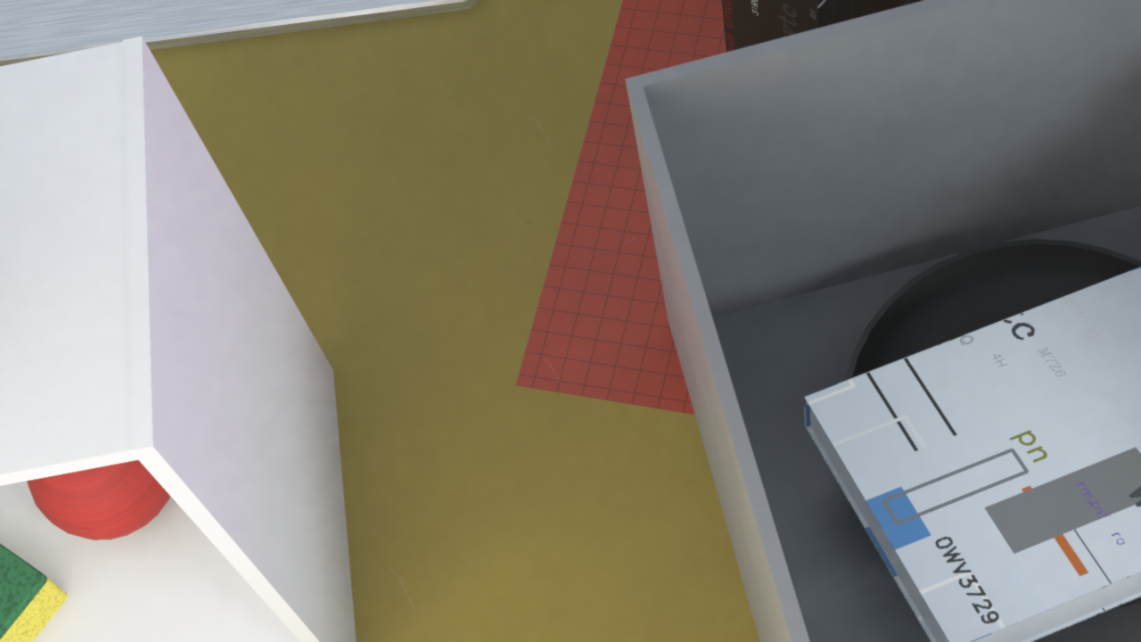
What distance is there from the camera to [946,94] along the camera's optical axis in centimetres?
78.2

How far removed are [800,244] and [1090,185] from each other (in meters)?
0.15

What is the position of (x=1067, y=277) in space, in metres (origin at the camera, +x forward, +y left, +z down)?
(0.869, -0.250, -0.022)

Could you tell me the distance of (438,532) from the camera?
88.3cm

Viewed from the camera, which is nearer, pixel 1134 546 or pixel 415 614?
pixel 1134 546

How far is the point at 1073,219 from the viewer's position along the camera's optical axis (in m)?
0.91

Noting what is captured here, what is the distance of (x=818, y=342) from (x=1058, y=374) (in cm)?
14.6

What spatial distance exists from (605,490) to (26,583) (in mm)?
292

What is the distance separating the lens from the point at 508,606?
2.820 feet

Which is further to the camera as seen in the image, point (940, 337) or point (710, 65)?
point (940, 337)

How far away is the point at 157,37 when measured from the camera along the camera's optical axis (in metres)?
1.05

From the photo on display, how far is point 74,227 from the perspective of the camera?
63.8 centimetres

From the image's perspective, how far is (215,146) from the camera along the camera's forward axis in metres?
1.02

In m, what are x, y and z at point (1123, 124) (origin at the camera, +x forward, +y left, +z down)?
(0.838, -0.269, -0.095)

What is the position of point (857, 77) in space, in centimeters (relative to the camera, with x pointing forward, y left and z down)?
(75.5, -12.6, -10.7)

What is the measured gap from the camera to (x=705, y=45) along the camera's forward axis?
1.00 meters

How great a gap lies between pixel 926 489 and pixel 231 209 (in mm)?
332

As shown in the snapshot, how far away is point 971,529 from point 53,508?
44.2cm

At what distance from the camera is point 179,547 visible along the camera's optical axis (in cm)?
89.0

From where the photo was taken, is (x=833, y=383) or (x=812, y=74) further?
(x=833, y=383)

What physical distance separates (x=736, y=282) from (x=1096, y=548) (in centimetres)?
23.9
